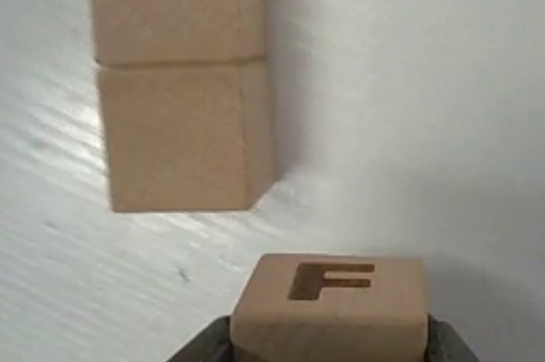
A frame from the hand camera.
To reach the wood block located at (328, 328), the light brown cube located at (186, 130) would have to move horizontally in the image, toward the right.
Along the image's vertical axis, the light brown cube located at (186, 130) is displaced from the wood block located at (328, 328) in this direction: up.
